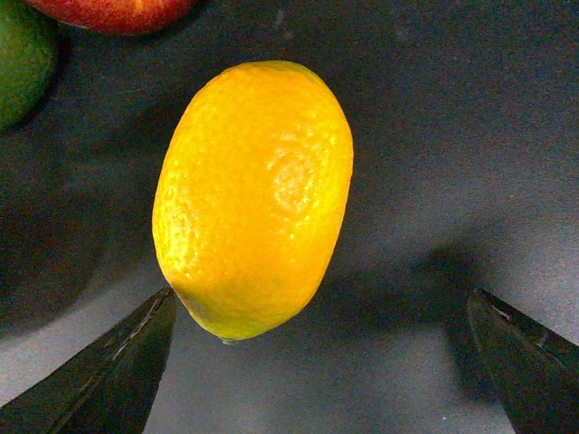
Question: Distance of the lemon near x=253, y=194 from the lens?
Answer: 8.3 cm

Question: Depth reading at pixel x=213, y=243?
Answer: 8.6 cm

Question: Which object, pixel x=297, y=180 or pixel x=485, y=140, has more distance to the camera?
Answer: pixel x=485, y=140

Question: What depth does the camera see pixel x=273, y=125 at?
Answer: 8.4 cm

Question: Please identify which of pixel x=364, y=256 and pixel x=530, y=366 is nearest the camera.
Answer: pixel x=530, y=366

